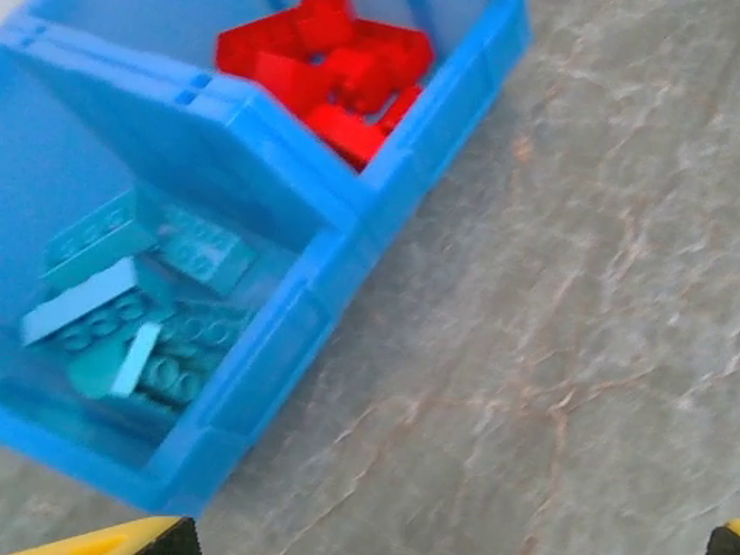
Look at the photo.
[request] Were this image turned on its side counterclockwise, would the blue lego at (122,229) be shown below or above the red lego at (325,22)?
a: above
b: below
[reply] b
[request] Which object has less sideways clearance from the picture's left border, the red lego at (325,22) or the blue lego at (122,229)?
a: the red lego
b: the blue lego
[reply] b
